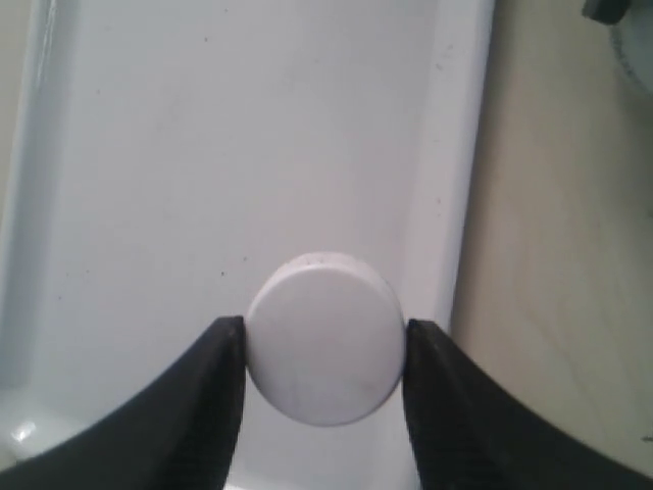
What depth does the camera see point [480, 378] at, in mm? 90
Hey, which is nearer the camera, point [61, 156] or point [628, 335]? point [628, 335]
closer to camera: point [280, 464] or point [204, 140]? point [280, 464]
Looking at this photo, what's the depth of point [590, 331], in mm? 168
